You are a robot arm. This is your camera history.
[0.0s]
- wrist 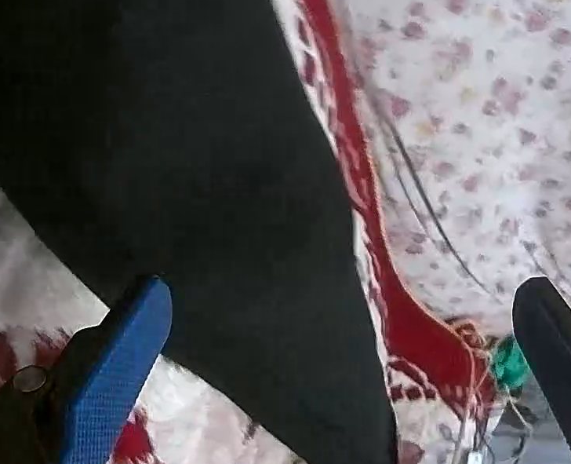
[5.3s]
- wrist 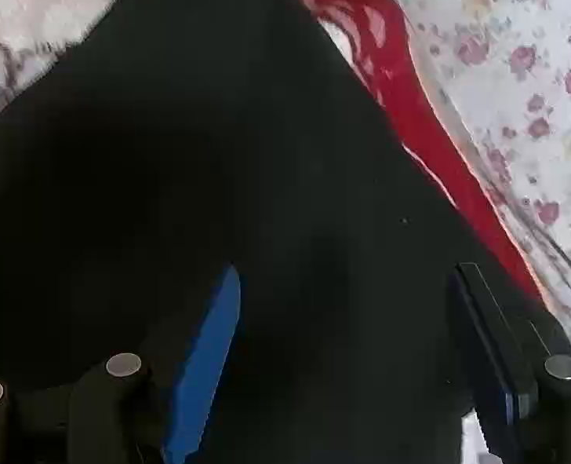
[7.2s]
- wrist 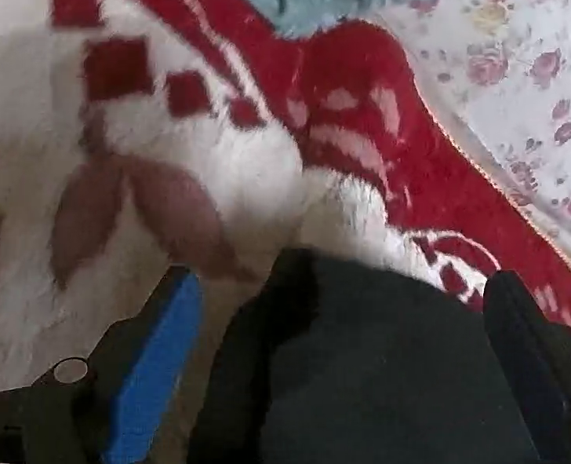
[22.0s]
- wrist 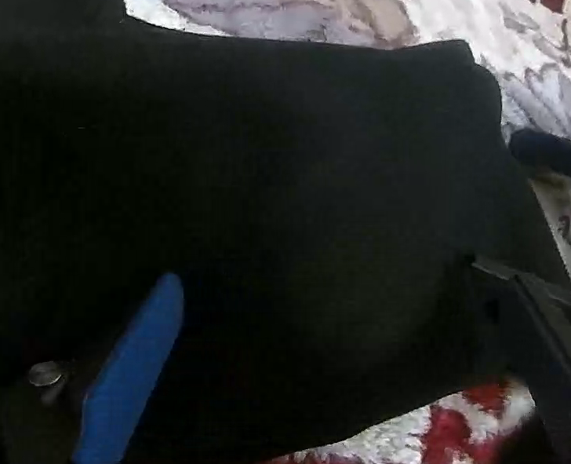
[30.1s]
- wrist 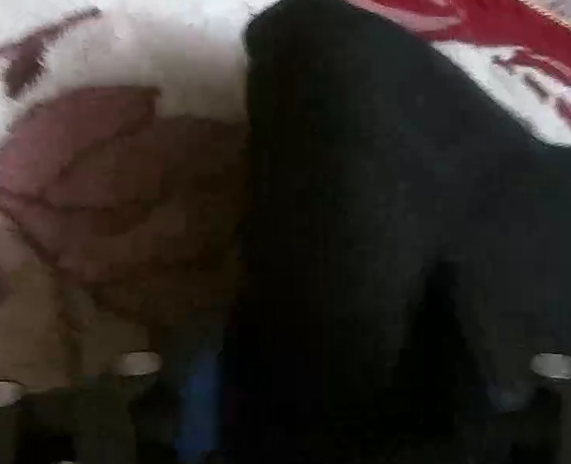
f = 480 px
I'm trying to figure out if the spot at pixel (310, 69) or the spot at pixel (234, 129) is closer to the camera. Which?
the spot at pixel (310, 69)
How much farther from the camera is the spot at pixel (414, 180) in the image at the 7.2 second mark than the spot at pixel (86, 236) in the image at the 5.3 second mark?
135 mm
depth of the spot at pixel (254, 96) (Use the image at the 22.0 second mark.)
128 mm
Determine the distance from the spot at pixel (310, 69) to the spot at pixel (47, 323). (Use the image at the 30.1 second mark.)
99 mm
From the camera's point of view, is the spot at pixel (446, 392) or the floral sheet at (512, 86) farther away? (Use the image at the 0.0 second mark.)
the spot at pixel (446, 392)
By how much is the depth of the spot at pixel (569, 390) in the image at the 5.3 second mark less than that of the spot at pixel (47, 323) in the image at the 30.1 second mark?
48 mm
